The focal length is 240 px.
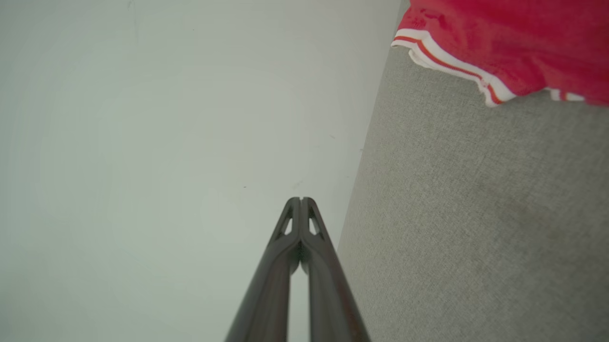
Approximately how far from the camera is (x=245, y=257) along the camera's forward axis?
44.6 centimetres

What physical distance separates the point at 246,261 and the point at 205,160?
208 mm

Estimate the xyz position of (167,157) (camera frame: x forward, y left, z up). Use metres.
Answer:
(0.380, 0.222, 0.021)

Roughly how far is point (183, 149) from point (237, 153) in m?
0.085

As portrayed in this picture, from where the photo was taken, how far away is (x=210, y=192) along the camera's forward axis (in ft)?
1.325

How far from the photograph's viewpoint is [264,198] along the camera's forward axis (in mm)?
412

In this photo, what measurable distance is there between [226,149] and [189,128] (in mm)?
65

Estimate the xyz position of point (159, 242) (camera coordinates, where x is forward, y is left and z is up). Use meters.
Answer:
(0.429, 0.267, -0.135)

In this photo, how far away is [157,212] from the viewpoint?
41.1 centimetres

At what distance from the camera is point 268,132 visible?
14.90 inches

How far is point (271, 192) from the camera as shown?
40.9 cm

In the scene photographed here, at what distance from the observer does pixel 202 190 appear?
0.402 m

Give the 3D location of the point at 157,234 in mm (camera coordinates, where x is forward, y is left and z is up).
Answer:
(424, 268, -118)

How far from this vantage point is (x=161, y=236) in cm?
42.6

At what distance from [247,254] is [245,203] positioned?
106mm

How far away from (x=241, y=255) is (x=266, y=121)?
0.845 ft

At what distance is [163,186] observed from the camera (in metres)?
0.395

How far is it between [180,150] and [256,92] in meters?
0.154
